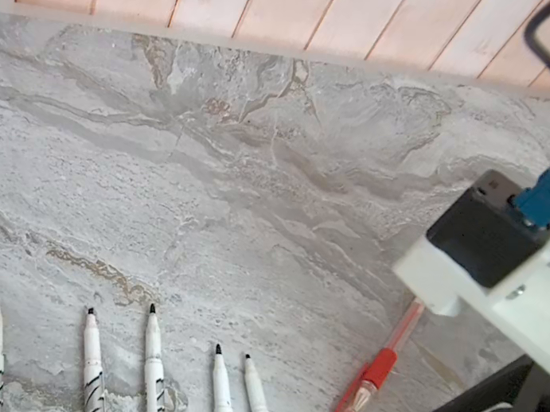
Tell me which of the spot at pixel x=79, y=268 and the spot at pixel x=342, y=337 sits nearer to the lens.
The spot at pixel x=79, y=268
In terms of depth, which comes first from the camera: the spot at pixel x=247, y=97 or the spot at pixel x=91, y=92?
The spot at pixel x=91, y=92
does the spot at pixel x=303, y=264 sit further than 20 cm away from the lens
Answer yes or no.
Yes
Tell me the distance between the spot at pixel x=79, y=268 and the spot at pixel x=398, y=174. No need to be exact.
28 cm
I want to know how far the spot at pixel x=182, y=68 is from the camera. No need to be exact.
44 cm
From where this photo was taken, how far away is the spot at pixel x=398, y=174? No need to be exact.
49 cm
